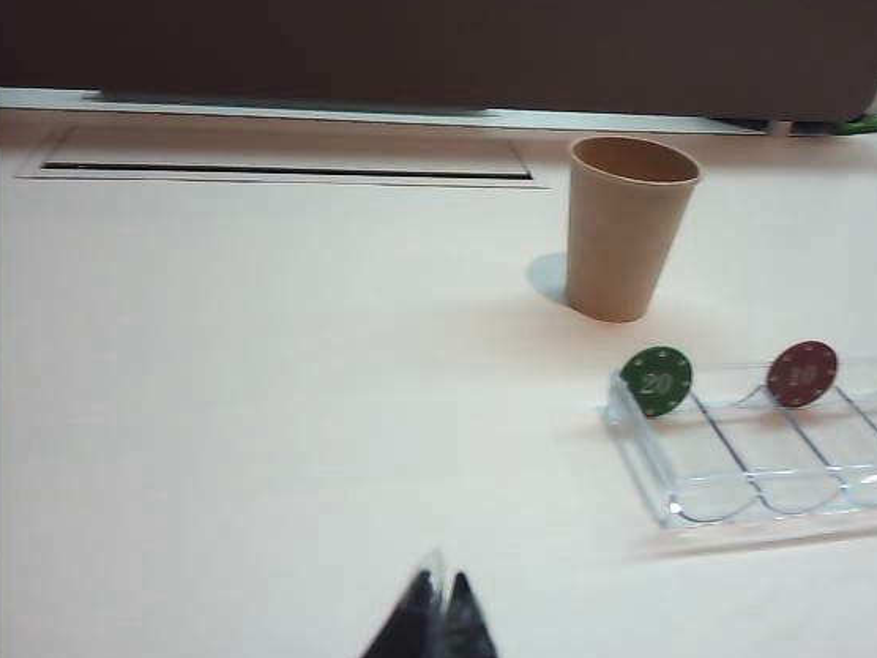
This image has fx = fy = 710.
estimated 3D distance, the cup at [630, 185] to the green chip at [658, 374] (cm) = 10.0
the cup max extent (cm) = 10.8
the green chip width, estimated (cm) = 3.1
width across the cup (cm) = 5.9
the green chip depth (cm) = 34.0
